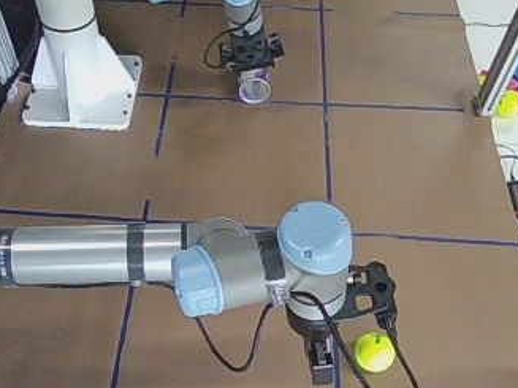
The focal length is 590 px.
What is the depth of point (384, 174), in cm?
132.8
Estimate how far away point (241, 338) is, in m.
1.09
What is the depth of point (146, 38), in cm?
161.7
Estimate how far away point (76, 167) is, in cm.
134.0
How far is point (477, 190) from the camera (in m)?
1.30
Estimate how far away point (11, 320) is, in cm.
111.8
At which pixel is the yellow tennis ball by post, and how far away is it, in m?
(510, 102), 1.544 m
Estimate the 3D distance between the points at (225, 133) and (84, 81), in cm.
35.4
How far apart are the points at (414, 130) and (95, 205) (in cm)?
77.4
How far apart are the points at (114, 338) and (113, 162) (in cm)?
44.7
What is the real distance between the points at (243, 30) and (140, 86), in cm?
35.5
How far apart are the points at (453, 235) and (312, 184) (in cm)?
31.6
